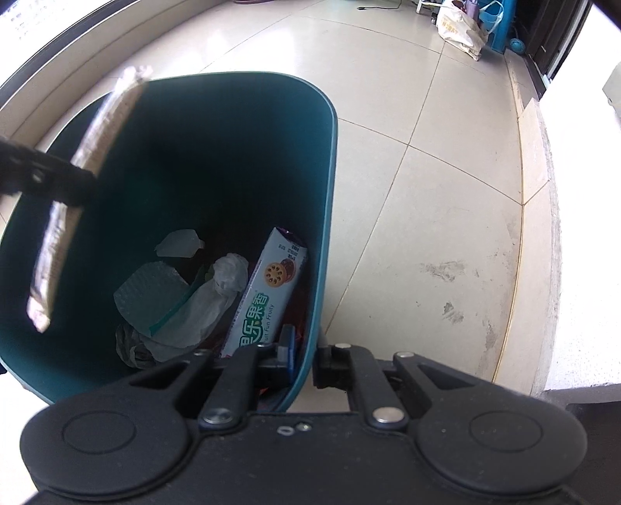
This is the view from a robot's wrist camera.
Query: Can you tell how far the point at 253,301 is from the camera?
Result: The point at 253,301 appears at a camera distance of 11.9 inches.
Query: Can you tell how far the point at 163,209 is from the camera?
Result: The point at 163,209 appears at a camera distance of 11.8 inches.
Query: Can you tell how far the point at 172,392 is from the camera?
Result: The point at 172,392 appears at a camera distance of 2.5 inches.
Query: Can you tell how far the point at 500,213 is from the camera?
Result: The point at 500,213 appears at a camera distance of 18.2 inches.
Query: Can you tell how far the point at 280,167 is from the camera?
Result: The point at 280,167 appears at a camera distance of 9.1 inches.
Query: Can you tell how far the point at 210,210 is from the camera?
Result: The point at 210,210 appears at a camera distance of 13.0 inches.
